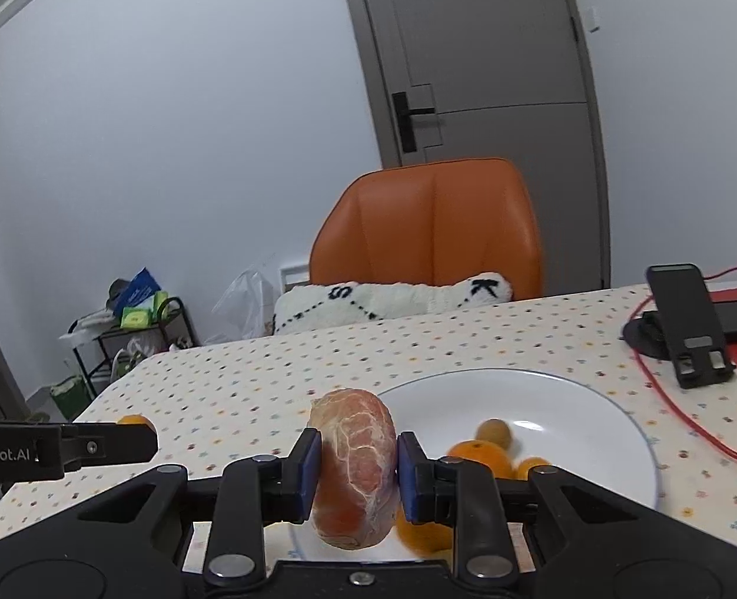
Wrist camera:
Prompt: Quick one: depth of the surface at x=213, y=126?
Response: That's 166 cm.

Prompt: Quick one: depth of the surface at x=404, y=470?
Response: That's 11 cm.

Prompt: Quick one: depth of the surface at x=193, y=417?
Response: That's 41 cm.

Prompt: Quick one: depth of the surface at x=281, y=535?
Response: That's 25 cm.

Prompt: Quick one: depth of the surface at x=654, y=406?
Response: That's 28 cm.

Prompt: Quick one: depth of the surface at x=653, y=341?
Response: That's 36 cm.

